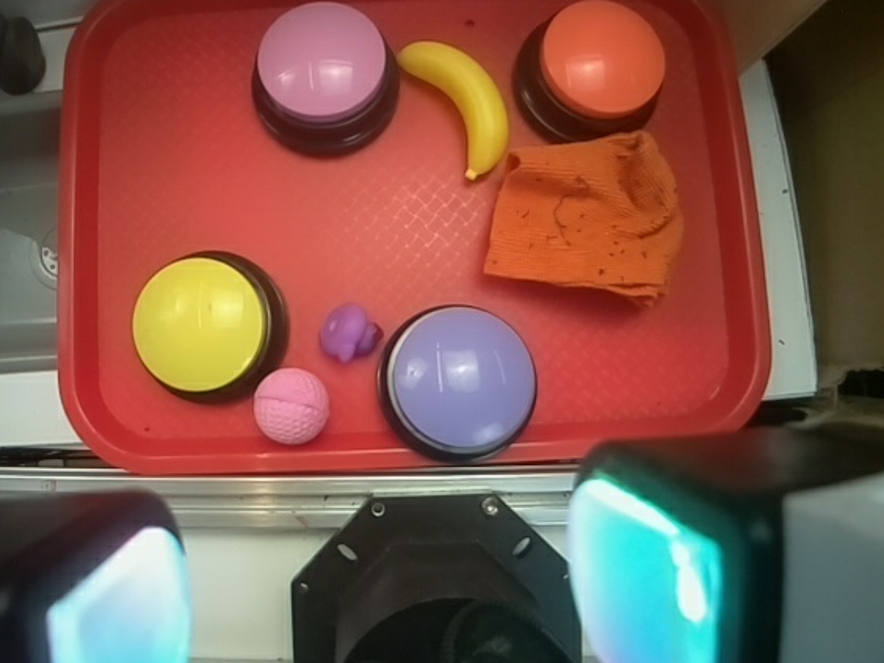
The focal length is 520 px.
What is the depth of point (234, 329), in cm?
27.1
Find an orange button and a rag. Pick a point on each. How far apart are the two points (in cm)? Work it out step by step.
Orange button: at (597, 58), depth ≈ 27.9 cm
Rag: at (591, 215), depth ≈ 28.5 cm
Gap across the image ≈ 8.8 cm
Depth gap = 28.5 − 27.9 = 0.6 cm
Total distance = √(gap across the image² + depth gap²) = √(8.8² + 0.6²) = 8.8 cm
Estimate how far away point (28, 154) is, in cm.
32.3
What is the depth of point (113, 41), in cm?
31.9
